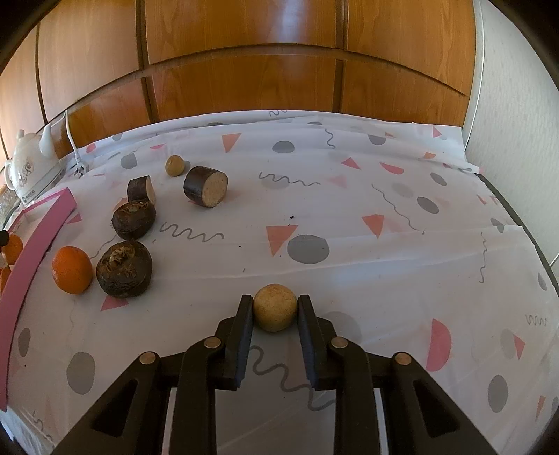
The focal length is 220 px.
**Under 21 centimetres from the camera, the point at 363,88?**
no

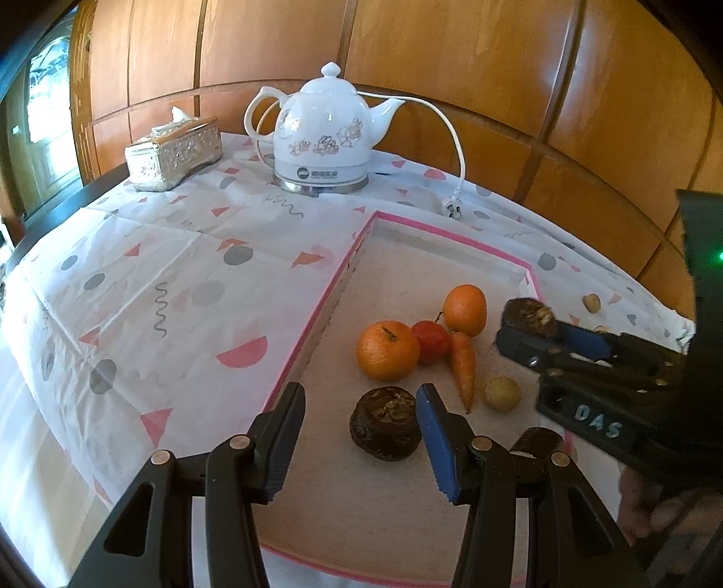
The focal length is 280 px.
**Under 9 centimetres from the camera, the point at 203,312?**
no

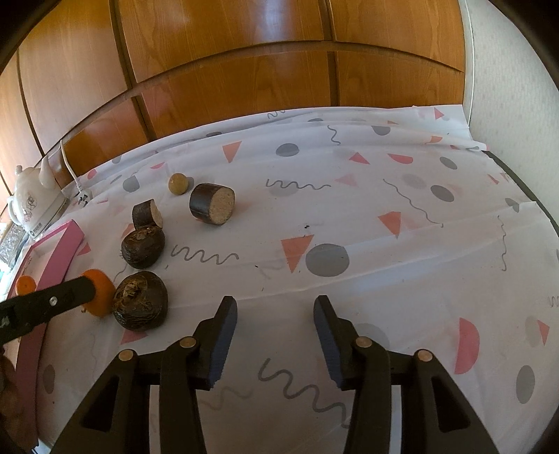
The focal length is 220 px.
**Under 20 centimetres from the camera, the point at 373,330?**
yes

